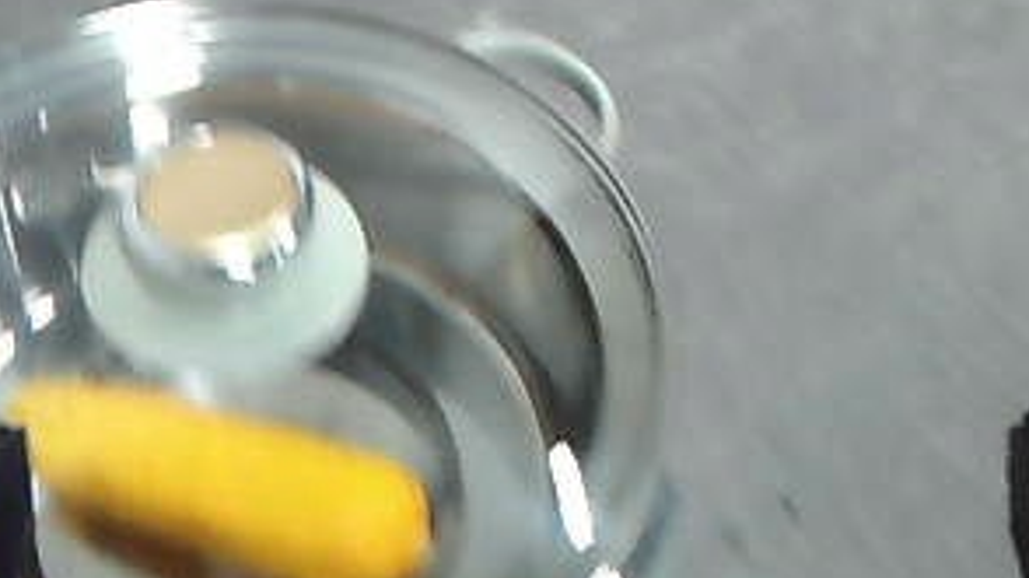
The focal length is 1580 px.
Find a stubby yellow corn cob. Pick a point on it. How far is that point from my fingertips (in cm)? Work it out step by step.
Where the fingertips would meet: at (521, 470), depth ~ 13.3 cm
Stubby yellow corn cob: at (323, 516), depth ~ 44.4 cm
Ahead = object depth - fingertip depth = 44.4 - 13.3 = 31.1 cm
Right of the fingertips ~ -5.5 cm
Down from the fingertips ~ 7.6 cm
Total distance = sqrt(ahead**2 + right**2 + down**2) = sqrt(31.1**2 + (-5.5)**2 + 7.6**2) = 32.5 cm
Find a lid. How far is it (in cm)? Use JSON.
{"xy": [292, 215], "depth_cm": 37.9}
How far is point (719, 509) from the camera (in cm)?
55.2
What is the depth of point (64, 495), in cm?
47.4
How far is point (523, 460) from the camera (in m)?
0.500
